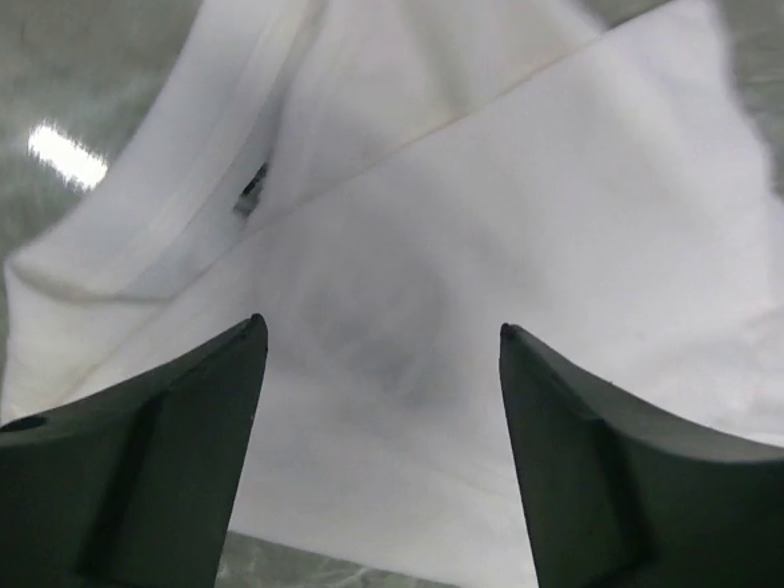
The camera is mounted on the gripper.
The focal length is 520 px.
The distance separating the white cloth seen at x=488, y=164 from the fingertips is 9 centimeters.
